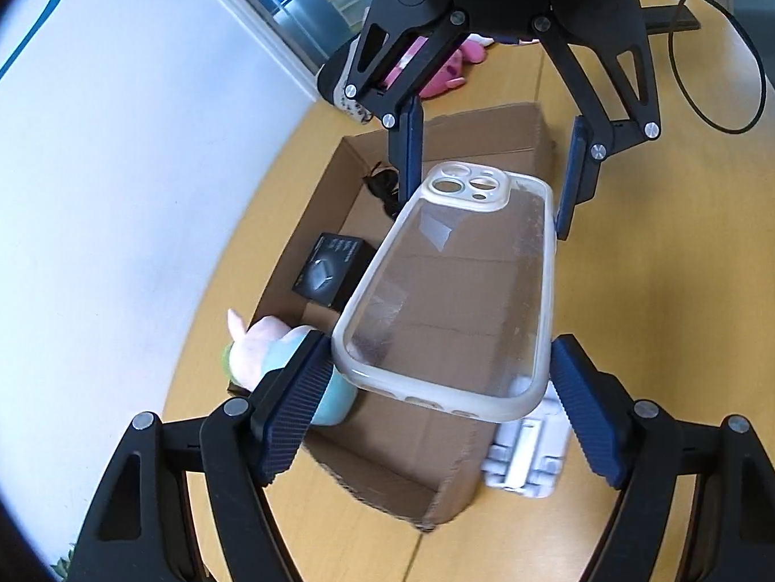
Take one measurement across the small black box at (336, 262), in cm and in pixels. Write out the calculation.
True size ≈ 10.4 cm
Opposite edges: (315, 303), (351, 236)
Apparent size = √((351 - 315)² + (303 - 236)²) = 76 px
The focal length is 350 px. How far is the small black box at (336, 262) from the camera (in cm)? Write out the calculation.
Distance = focal length · true size / apparent size = 350 · 10.4 / 76 = 47.9 cm
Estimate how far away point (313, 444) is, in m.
0.323
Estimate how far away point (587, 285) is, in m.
0.334
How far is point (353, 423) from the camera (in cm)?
36.6
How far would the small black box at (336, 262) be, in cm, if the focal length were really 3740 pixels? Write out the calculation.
Distance = focal length · true size / apparent size = 3740 · 10.4 / 76 = 511.8 cm
